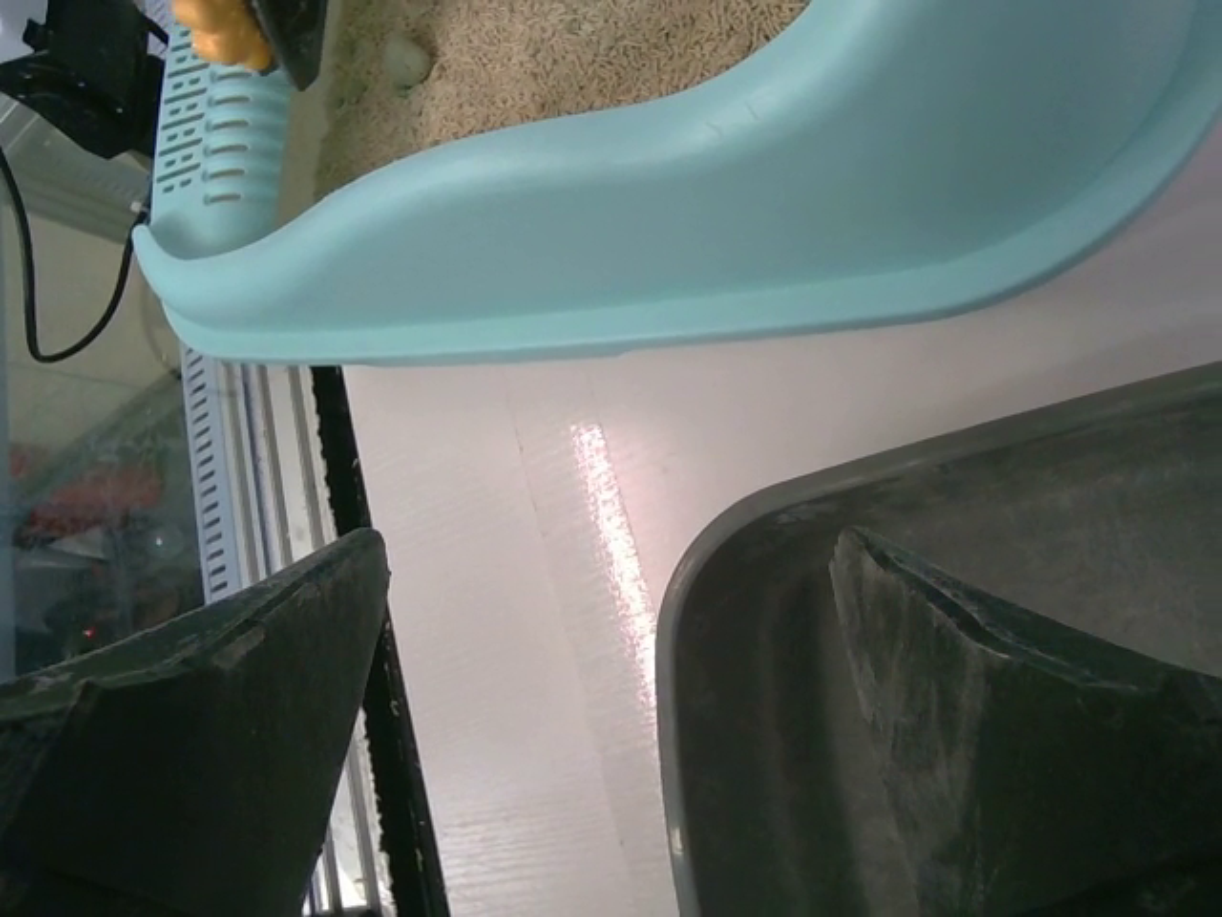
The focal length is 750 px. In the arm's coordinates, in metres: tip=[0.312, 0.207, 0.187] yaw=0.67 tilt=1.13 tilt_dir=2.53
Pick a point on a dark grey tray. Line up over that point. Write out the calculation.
Dark grey tray: at (1075, 507)
Going straight down, the gripper lands at: (832, 556)
Offset right in the picture ≈ 0.085 m
Offset up in the picture ≈ 0.016 m
Picture right, in the arm's axes = (cos(yaw), sin(yaw)) = (cos(0.67), sin(0.67)) = (0.784, 0.621)
Picture up, in the arm's axes = (-sin(yaw), cos(yaw)) = (-0.621, 0.784)
Move = offset right × picture right + offset up × picture up = 0.085 × (0.784, 0.621) + 0.016 × (-0.621, 0.784) = (0.057, 0.065) m
Target = tip + move = (0.312, 0.207) + (0.057, 0.065) = (0.369, 0.272) m
Distance to move = √(0.057² + 0.065²) = 0.086 m
Lined up already (within 0.02 m)? 0.086 ≥ 0.02, so no
